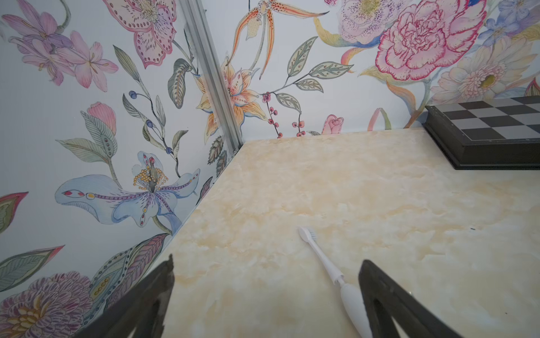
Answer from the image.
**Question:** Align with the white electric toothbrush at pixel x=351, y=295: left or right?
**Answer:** Right, I think.

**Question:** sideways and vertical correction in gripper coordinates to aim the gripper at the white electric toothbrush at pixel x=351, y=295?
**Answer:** It's 2.9 inches to the right and 3.2 inches down.

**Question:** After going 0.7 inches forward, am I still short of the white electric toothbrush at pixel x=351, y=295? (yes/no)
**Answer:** Yes

